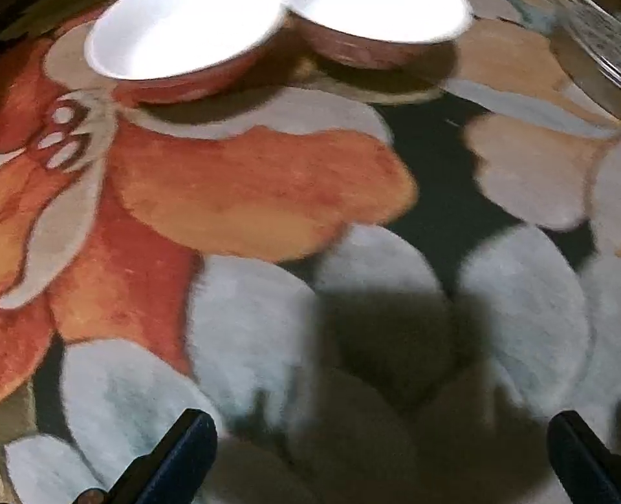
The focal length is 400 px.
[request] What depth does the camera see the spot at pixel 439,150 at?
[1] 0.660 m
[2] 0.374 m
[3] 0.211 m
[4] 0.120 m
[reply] 3
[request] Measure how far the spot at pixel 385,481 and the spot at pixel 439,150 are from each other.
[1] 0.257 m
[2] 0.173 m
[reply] 2
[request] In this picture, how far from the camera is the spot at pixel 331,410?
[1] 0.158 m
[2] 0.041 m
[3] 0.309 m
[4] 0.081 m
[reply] 1
